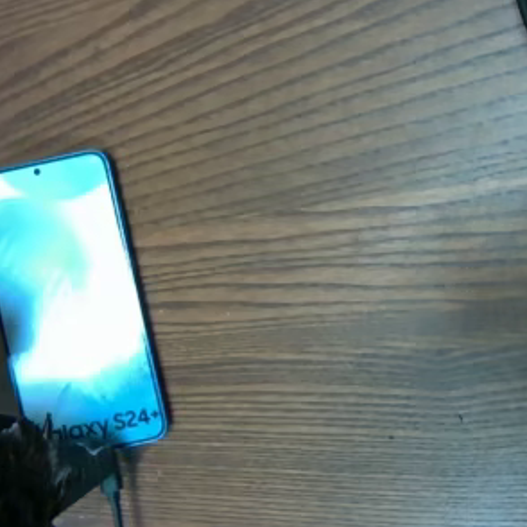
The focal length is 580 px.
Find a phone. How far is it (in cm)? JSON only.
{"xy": [45, 201], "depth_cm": 32.2}
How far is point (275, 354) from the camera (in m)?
0.295
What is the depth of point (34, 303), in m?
0.329
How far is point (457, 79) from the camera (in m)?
0.254
